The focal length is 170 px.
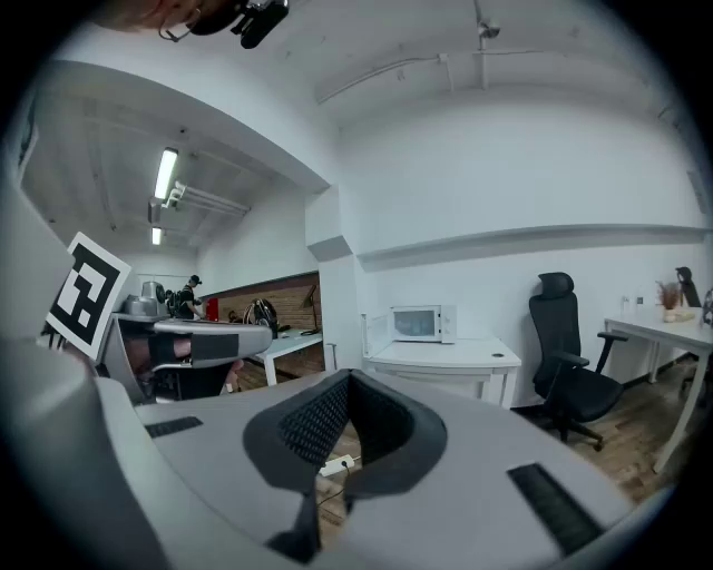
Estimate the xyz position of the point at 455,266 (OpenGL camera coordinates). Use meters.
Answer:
(0.764, 0.142, -1.187)

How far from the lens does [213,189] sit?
222.6 centimetres

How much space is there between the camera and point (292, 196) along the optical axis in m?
1.92

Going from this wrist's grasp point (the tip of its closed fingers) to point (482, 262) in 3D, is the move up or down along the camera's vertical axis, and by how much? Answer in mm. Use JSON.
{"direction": "up", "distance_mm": 224}

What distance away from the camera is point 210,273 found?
330.6cm

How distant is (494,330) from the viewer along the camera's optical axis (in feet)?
3.36

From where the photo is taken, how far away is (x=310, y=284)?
1.85 metres

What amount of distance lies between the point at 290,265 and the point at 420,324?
151.3cm

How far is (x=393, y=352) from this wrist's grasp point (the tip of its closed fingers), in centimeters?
91.9

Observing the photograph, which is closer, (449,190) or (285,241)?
(449,190)

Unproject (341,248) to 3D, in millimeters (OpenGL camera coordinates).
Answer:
(-124, 306, -1400)

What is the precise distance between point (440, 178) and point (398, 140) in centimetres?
59.9

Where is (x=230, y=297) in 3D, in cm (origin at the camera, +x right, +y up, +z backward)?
(-244.6, -25.0, -282.2)

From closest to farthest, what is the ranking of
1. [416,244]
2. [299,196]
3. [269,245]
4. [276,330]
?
[416,244] → [276,330] → [299,196] → [269,245]

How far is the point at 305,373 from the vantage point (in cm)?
189.7

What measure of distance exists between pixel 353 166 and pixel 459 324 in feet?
5.62

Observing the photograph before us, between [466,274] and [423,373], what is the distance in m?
0.82

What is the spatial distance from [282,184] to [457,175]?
2165mm

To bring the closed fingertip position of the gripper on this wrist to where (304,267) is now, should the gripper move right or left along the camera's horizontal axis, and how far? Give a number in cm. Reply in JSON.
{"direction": "left", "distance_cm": 54.4}

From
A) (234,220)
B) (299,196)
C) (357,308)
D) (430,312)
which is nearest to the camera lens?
(430,312)

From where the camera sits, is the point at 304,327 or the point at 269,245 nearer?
the point at 304,327

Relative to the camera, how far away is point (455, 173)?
1041 millimetres

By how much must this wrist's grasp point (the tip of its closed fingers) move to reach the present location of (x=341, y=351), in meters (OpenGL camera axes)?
(-0.123, -0.538, -1.328)

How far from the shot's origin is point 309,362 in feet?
6.15

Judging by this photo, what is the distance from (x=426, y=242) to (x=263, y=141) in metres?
1.34

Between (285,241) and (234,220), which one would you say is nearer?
(285,241)

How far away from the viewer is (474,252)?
1.12 meters
